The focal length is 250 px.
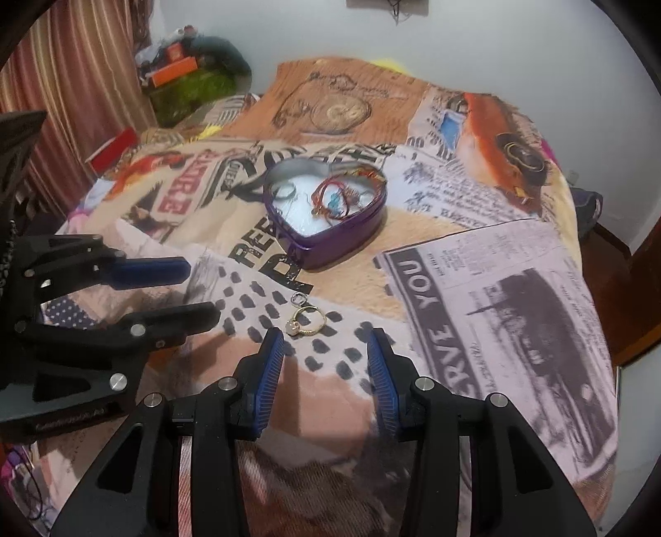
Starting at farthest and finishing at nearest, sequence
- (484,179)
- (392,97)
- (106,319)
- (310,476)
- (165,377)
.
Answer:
(392,97), (484,179), (106,319), (165,377), (310,476)

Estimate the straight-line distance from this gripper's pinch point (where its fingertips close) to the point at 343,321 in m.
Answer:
0.028

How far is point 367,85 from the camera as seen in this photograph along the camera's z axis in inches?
18.82

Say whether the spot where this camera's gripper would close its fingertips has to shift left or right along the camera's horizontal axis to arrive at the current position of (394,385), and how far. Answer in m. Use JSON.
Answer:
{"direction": "right", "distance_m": 0.024}

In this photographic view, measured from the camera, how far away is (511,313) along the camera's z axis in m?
0.145

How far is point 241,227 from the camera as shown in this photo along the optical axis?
0.658 feet

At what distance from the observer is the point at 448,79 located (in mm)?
889

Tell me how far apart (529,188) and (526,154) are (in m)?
0.102

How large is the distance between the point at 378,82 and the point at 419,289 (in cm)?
58.7

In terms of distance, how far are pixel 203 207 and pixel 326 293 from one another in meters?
0.155

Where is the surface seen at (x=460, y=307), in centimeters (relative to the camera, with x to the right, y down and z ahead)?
(9.3, 2.3, 15.3)

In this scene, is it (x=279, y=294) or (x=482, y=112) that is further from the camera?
(x=482, y=112)

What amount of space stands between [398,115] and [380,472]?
0.532m

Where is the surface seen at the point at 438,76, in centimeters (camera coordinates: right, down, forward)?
(58.7, -99.5, 89.9)

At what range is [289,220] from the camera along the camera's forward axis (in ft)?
0.567

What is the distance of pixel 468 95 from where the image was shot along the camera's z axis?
0.501 m

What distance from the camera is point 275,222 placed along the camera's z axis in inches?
7.17

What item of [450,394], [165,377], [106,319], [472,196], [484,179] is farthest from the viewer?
[484,179]

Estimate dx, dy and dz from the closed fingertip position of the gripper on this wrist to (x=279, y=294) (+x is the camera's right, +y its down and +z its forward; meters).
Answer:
(-0.030, -0.023, 0.039)

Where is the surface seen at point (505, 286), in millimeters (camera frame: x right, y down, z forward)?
(141, 10, 160)

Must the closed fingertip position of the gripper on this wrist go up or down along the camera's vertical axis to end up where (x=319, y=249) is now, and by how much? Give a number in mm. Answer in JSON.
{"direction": "up", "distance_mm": 52}

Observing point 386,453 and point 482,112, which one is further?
point 482,112

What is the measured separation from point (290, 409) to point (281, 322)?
55mm

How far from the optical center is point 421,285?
166 millimetres

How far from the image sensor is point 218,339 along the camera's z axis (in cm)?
14.1

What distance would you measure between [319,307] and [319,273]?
2.9cm

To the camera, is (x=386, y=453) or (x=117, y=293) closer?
(x=386, y=453)
